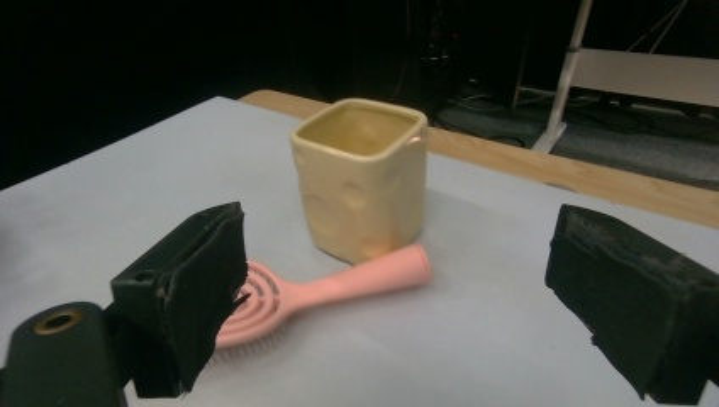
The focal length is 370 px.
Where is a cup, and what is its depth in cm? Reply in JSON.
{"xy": [360, 141], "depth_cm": 32.3}
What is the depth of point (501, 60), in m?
1.572
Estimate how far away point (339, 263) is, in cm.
31.3
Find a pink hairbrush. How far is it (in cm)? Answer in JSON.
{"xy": [397, 270], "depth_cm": 26.4}
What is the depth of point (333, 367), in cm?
24.2
